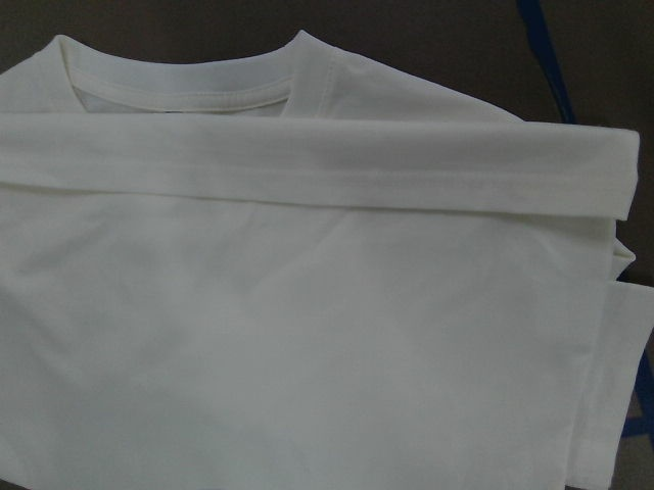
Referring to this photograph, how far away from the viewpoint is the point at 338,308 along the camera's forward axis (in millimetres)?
283

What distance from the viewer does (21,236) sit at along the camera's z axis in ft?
1.022

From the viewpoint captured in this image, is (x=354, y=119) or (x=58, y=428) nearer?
(x=354, y=119)

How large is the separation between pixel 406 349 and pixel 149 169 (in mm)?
190

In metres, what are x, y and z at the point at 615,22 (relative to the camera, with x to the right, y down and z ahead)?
(0.143, -0.110, 0.235)

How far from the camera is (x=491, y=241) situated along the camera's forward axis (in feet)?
0.867

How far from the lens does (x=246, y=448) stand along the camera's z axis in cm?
29.6

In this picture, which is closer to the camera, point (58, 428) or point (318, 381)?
point (318, 381)

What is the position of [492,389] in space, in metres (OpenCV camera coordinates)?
(0.094, 0.084, 0.271)

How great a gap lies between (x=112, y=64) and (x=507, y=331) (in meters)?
0.287

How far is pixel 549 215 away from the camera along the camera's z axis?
257mm

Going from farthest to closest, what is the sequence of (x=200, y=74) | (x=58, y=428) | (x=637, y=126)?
(x=58, y=428)
(x=200, y=74)
(x=637, y=126)

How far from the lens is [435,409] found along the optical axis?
0.274 m

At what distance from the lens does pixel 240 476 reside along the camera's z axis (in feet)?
0.973

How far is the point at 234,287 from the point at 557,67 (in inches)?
8.55

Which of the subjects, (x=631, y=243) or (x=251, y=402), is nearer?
(x=631, y=243)

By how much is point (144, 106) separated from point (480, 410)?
27.1 cm

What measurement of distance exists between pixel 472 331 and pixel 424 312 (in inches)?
1.13

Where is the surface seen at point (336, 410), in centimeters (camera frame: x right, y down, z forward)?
(0.5, 10.1, 28.5)

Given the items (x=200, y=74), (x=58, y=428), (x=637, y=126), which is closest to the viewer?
(x=637, y=126)

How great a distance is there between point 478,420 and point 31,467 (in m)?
0.304

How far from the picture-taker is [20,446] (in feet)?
1.081

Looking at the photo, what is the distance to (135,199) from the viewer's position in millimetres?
296
